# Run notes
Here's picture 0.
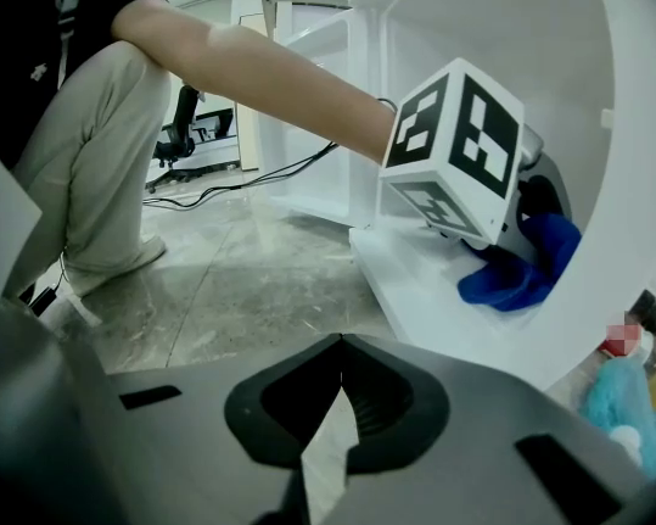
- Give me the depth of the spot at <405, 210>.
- 26.1 centimeters
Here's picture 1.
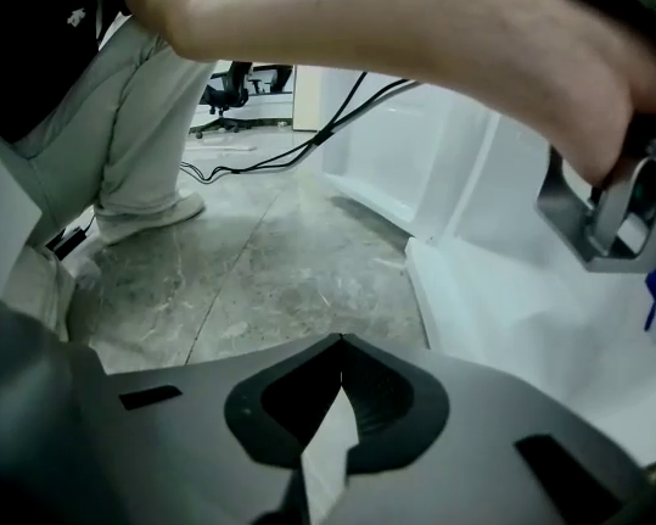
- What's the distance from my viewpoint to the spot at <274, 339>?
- 19.7 centimeters
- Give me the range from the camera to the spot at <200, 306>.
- 21.4 centimeters
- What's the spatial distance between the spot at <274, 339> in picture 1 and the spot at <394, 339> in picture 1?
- 13.9 centimeters
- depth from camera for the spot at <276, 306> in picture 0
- 24.0 centimeters
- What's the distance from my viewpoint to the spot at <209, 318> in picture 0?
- 22.1 centimeters
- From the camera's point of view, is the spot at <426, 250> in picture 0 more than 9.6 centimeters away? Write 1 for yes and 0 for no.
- 1
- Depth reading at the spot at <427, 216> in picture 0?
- 12.1 centimeters
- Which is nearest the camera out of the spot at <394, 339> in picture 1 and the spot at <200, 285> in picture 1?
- the spot at <394, 339> in picture 1
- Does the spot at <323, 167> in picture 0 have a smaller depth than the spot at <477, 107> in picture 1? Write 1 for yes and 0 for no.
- 0
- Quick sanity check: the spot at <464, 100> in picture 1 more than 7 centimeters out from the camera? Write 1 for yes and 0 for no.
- 1
